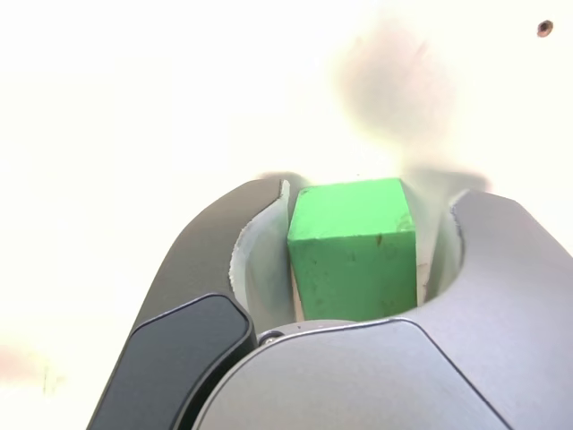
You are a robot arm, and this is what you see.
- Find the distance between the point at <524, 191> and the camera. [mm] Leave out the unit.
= 123
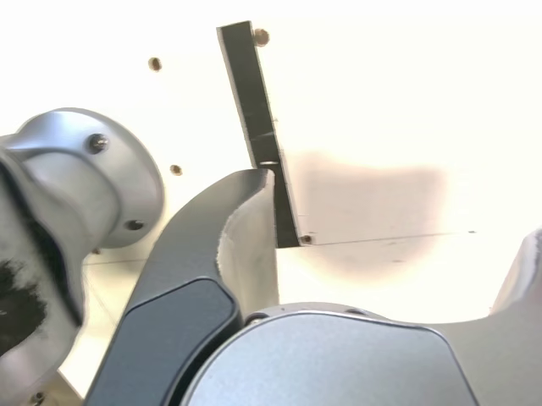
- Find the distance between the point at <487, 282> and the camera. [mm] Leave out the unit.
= 242
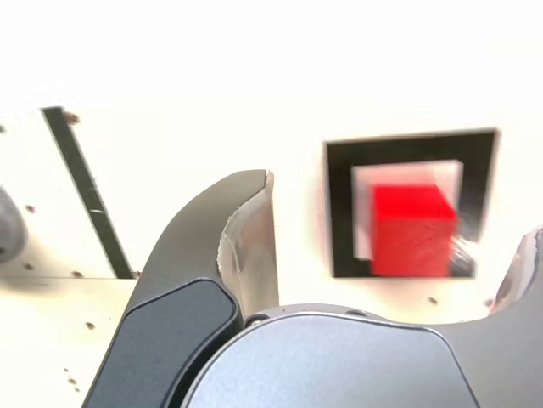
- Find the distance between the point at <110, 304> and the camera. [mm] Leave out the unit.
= 314
